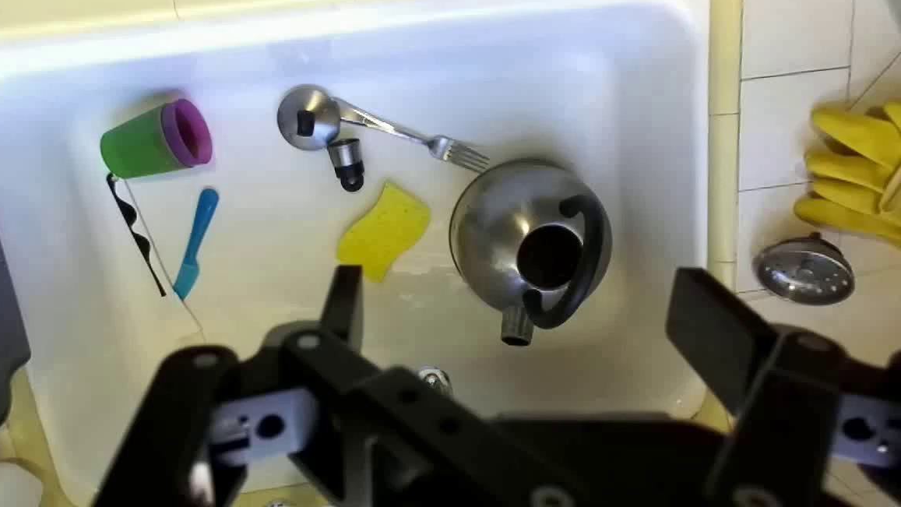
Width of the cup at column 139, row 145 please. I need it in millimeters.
Approximately 50 millimeters

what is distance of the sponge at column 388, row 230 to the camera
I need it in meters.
Approximately 0.539 meters

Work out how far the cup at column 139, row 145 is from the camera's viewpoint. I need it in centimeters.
Approximately 46.1 centimeters

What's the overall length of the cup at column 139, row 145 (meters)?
Approximately 0.091 meters

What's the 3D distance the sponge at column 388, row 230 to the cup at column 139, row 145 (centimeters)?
Approximately 22.3 centimeters

